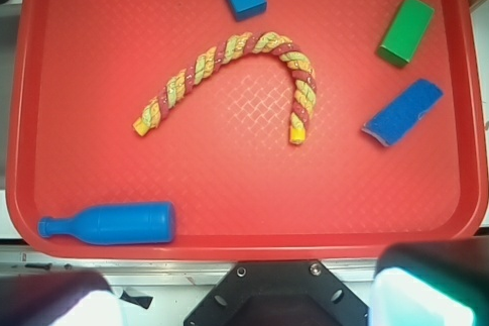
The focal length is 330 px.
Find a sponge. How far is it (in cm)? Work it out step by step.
Location: (402, 112)
Opposite edges: (393, 101), (416, 124)
Size in the image = sqrt((416 - 393)^2 + (124 - 101)^2) = 33 px
Actual size ≈ 2.8 cm
Depth = focal length * actual size / size in the image = 330 * 2.8 / 33 = 28.0 cm
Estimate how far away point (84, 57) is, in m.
0.293
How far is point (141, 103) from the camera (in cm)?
29.0
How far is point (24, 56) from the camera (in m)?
0.278
